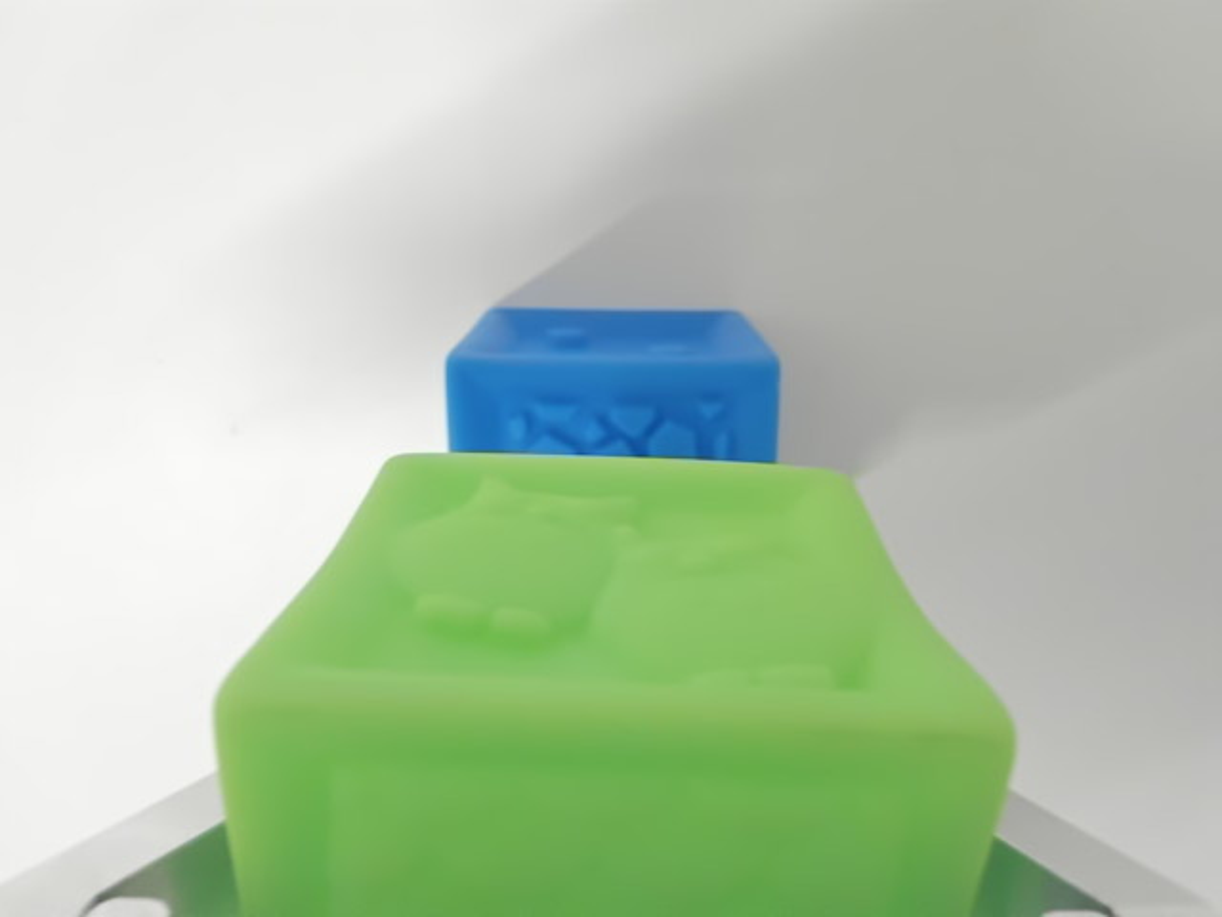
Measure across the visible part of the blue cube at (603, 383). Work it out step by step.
True size ≈ 5.2 cm
Edges: (447, 381), (777, 387)
Size in pixels = √((777 − 447)² + (387 − 381)²) = 330 px
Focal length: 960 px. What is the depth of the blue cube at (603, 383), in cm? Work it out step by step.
Depth = focal length × true size ÷ size in pixels = 960 × 5.2 ÷ 330 = 15.1 cm
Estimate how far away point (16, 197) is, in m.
0.19
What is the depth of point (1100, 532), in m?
0.21
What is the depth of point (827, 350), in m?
0.20
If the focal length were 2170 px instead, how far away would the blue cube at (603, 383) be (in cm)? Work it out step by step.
Depth = focal length × true size ÷ size in pixels = 2170 × 5.2 ÷ 330 = 34.2 cm
